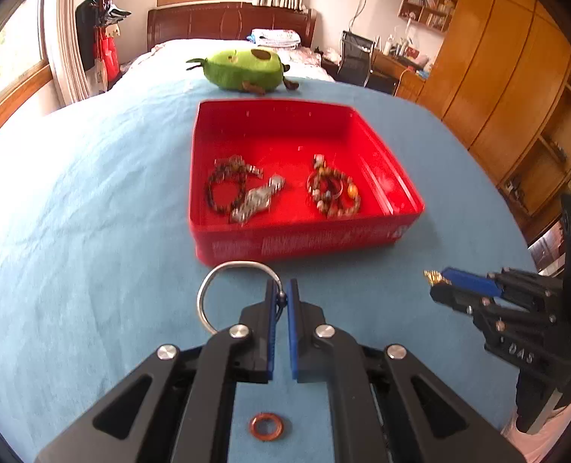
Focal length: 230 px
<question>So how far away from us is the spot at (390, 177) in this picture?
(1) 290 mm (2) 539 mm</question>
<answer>(1) 290 mm</answer>
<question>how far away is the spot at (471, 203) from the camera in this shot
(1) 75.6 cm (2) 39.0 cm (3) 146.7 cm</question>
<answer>(2) 39.0 cm</answer>
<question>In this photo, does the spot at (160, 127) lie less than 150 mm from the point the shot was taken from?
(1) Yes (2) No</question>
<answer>(2) No</answer>
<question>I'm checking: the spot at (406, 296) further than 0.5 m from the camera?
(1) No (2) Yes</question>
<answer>(1) No</answer>
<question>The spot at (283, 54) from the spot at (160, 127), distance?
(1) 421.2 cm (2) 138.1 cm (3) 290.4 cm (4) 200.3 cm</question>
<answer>(4) 200.3 cm</answer>
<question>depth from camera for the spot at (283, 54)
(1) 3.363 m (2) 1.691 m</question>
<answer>(2) 1.691 m</answer>
